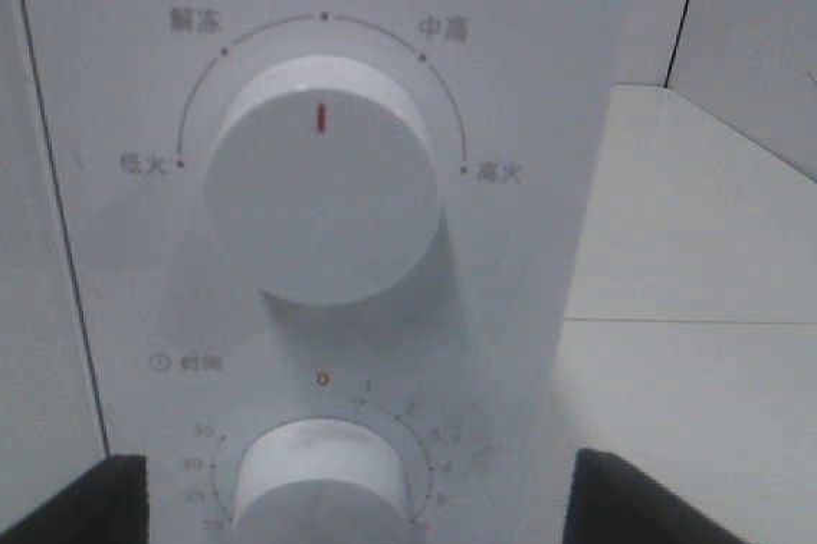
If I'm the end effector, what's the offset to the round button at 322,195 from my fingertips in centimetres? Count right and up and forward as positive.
(-0.5, 5.1, 0.6)
